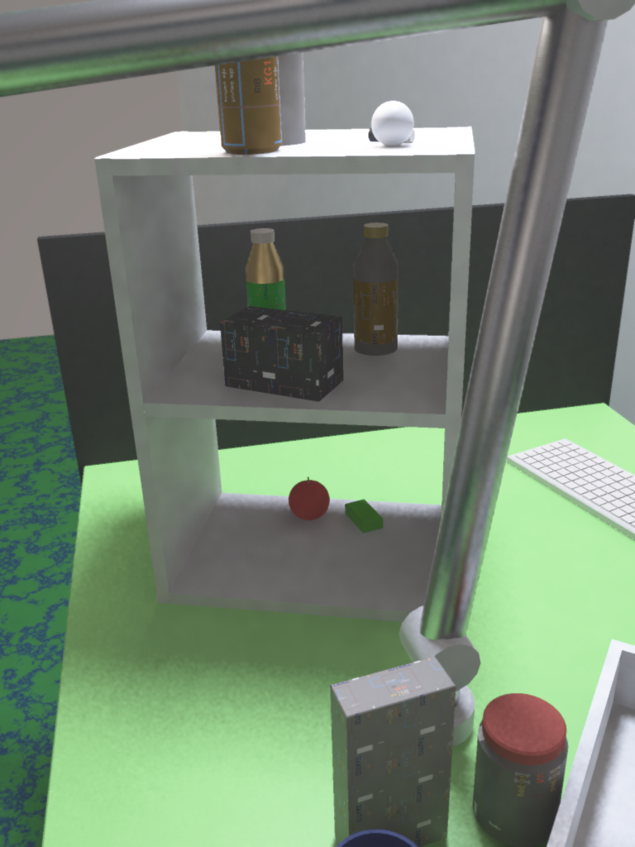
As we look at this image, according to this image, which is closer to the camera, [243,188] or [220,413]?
[220,413]

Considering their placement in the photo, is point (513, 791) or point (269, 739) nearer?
point (513, 791)

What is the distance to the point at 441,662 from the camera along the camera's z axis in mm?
762

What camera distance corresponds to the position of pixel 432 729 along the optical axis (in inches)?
25.71

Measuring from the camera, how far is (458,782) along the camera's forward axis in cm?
77.1

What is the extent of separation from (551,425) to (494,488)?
81.7cm

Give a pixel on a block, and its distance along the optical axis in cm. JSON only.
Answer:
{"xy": [364, 515], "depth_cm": 114.7}

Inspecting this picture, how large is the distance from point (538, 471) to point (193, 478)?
1.846ft

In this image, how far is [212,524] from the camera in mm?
1172

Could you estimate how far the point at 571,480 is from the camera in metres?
1.26

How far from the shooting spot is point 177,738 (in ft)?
2.73

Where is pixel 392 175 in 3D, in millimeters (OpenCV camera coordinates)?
(356, -1178, 3796)

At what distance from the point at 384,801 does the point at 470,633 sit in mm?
329

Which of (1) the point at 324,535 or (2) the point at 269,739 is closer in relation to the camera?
(2) the point at 269,739

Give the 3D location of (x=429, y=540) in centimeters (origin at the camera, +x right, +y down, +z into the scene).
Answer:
(15.7, 16.4, 111.8)

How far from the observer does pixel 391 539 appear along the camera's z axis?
112.3 centimetres

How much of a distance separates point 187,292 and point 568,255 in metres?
0.72

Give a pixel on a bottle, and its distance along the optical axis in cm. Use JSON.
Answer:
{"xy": [375, 294], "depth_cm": 99.4}

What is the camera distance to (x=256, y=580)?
1.05 metres
